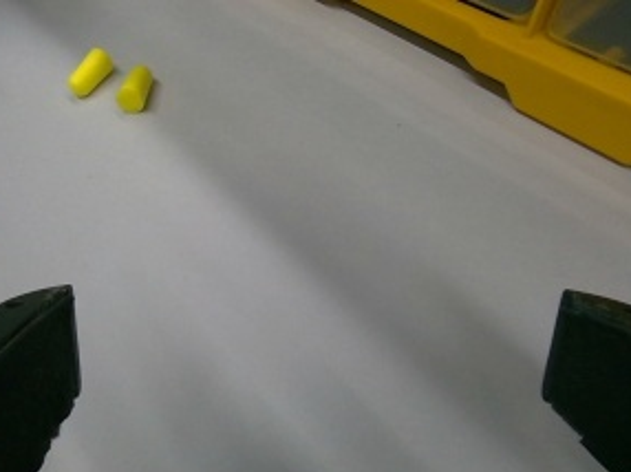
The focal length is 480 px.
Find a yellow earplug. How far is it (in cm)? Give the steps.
Position in the image: (95, 67)
Endpoints: (72, 89), (107, 55)
Span in pixels = sqrt((107 - 72)^2 + (89 - 55)^2) = 49 px
Real span ≈ 2.4 cm
Depth = focal length * real span / span in pixels = 480 * 2.4 / 49 = 23.5 cm
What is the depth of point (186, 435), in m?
0.135
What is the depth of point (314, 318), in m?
0.154
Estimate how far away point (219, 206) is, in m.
0.184
